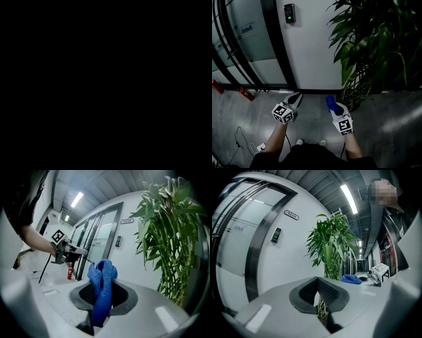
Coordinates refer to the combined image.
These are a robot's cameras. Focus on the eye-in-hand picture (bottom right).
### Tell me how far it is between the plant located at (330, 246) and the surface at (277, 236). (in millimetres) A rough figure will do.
~593 mm

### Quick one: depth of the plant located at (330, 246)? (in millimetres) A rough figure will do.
~360 mm

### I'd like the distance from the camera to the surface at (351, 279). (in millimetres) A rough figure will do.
~165 mm

